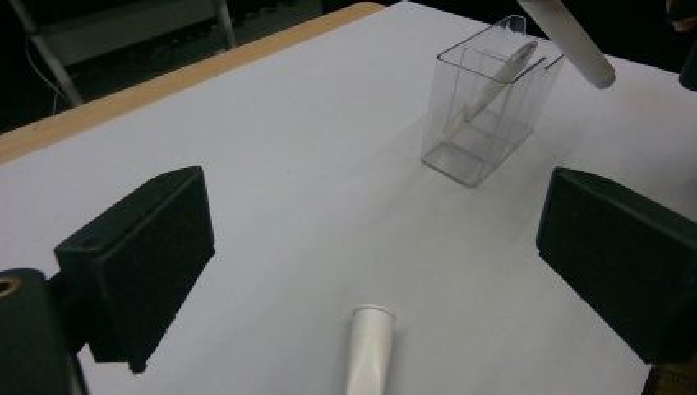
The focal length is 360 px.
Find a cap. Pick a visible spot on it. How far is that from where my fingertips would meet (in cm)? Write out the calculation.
Where the fingertips would meet: at (380, 204), depth: about 11.2 cm
Cap: at (367, 349), depth: about 19.8 cm
Ahead = object depth - fingertip depth = 19.8 - 11.2 = 8.6 cm
Right of the fingertips: about 0.1 cm
Down from the fingertips: about 8.2 cm
Straight-line distance = sqrt(ahead^2 + right^2 + down^2) = sqrt(8.6^2 + 0.1^2 + 8.2^2) = 11.9 cm
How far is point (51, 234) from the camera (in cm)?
28.8
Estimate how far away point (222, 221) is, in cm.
29.6
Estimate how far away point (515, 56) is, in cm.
23.0
